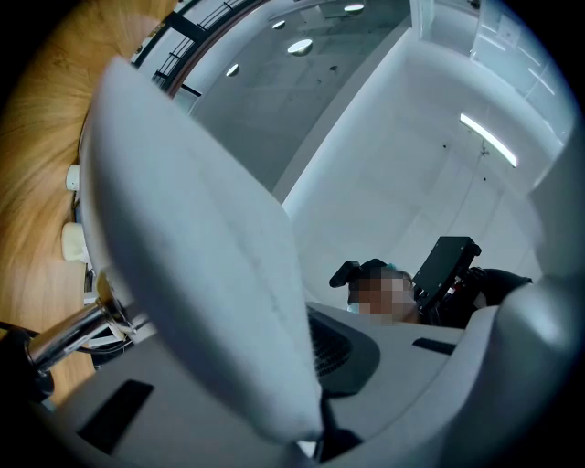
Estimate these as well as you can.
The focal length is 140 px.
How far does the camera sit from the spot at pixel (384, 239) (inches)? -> 78.6
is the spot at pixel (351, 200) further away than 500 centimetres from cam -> no
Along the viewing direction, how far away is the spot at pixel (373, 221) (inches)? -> 81.7
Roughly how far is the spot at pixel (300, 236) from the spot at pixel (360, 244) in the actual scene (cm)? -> 104.6
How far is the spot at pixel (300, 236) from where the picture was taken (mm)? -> 2430
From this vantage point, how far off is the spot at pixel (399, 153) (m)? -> 1.763
